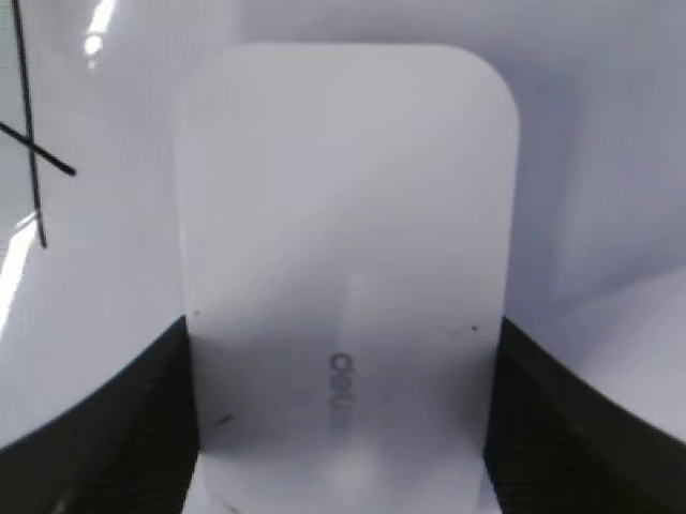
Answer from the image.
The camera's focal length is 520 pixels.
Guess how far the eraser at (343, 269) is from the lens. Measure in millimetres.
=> About 98 millimetres.
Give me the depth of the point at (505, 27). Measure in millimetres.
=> About 109 millimetres.
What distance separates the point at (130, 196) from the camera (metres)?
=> About 0.137 metres.
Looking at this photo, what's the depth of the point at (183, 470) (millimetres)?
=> About 98 millimetres.
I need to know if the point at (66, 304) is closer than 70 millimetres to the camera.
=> No.
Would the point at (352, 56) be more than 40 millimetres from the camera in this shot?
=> Yes.
